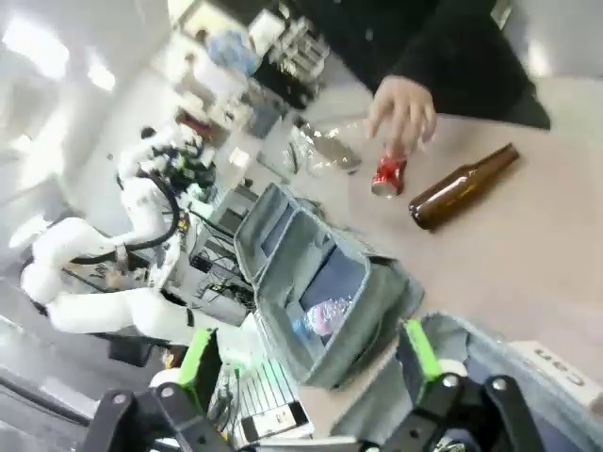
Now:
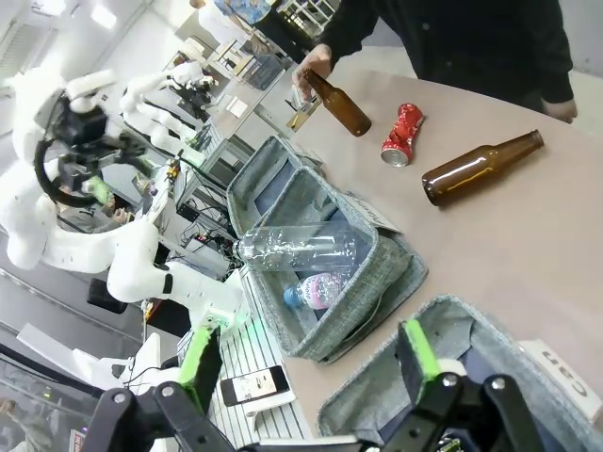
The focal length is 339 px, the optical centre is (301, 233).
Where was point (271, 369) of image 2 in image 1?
[290, 405]
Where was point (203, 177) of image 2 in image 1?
[212, 228]
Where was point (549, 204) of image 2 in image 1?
[530, 211]
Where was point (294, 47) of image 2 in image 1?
[290, 93]
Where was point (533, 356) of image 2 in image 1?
[524, 355]
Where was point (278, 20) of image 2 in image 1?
[272, 69]
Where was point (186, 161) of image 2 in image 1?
[195, 214]
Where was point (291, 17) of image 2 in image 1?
[283, 65]
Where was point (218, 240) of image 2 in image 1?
[232, 289]
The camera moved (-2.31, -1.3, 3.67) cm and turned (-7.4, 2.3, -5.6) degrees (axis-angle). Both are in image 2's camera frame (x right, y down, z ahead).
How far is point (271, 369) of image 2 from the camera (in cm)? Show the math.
In image 1: (290, 405)
Lens distortion: too large to triangulate
Depth by eye ≈ 73.9 cm
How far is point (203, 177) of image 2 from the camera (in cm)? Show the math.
In image 1: (212, 228)
Lens distortion: small
With the camera's turn undone = (212, 228) rotated by (7.4, -2.3, 5.6) degrees = (199, 174)
Disparity in x = 199 − 203 = -4 px, too small to triangulate
Depth by eye ≈ 216.4 cm
